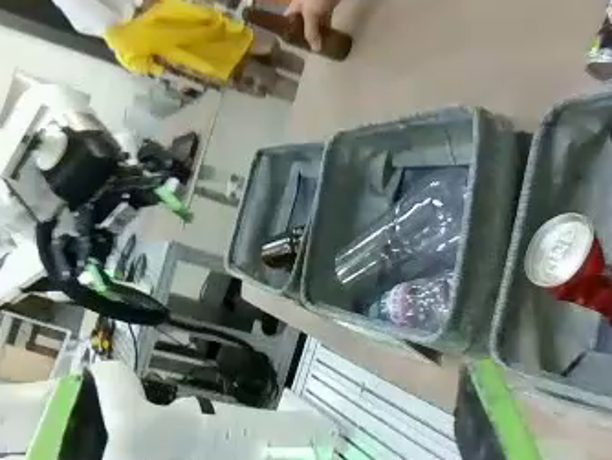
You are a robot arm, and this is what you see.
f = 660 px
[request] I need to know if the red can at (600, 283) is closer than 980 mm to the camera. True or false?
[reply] True
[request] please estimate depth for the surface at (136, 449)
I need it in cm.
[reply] 95.4 cm.
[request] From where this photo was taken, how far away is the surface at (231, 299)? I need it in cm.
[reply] The depth is 301.7 cm.
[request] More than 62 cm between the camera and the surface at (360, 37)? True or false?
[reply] True
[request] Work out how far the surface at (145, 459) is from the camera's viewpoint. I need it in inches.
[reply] Looks like 38.2 in.
